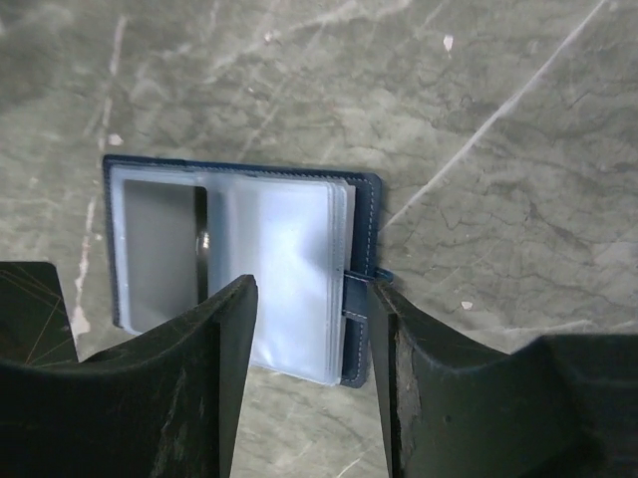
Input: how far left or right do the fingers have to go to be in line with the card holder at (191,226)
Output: 64 mm to the left
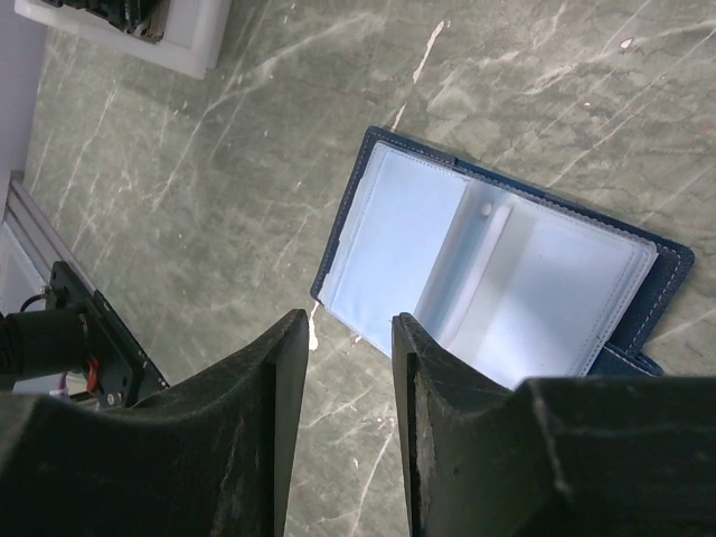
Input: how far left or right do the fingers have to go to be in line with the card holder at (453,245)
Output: 43 mm to the right
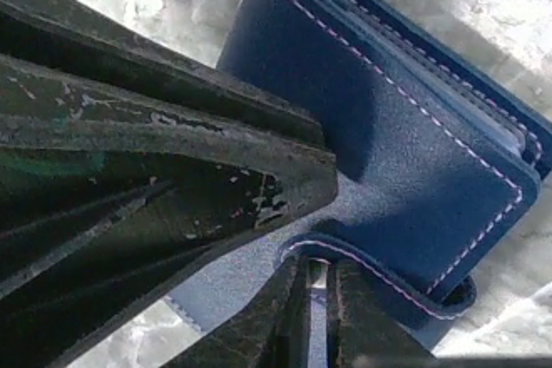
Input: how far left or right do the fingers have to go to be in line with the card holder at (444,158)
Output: 22 mm to the right
